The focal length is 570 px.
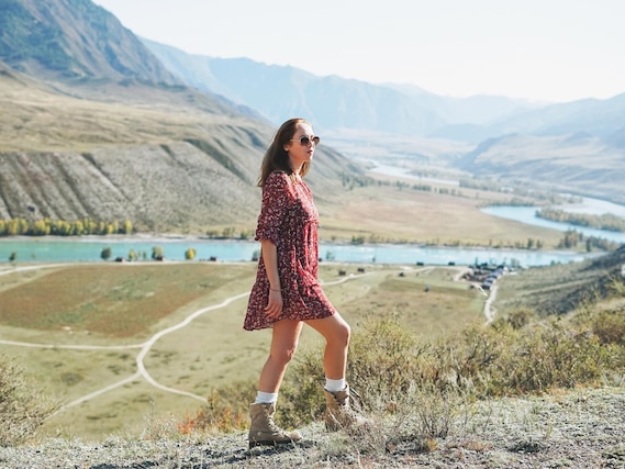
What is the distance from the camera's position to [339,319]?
23.9ft

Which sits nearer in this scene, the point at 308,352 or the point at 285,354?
the point at 285,354

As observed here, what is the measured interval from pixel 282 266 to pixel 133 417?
121ft

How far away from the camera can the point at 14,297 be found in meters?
76.8

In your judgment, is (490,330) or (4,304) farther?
(4,304)

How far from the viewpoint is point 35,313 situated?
230ft

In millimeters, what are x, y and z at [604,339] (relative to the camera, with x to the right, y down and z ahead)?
(9588, 3459, 18557)

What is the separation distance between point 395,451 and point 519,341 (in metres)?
12.9

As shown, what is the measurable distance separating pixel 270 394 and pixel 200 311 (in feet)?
237

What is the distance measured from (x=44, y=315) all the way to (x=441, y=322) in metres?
48.8

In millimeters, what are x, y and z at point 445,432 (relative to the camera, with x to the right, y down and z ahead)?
(1662, 2471, 7113)

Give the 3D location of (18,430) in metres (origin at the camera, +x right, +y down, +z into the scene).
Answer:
(-5.34, 3.55, 10.50)

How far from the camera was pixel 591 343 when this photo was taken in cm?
1391

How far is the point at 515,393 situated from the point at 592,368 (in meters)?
2.31

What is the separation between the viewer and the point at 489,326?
23.7 meters

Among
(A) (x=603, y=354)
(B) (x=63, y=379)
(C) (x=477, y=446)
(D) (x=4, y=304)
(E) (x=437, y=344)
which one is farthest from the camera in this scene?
(D) (x=4, y=304)

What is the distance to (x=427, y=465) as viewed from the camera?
20.4 ft

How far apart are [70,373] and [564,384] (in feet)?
154

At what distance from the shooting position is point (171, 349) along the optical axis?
59683 mm

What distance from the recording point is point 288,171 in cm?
758

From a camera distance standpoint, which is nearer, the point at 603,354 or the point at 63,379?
the point at 603,354

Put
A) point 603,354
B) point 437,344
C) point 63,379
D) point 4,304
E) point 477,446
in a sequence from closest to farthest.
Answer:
point 477,446 < point 603,354 < point 437,344 < point 63,379 < point 4,304

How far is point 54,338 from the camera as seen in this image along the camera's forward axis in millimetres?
61312
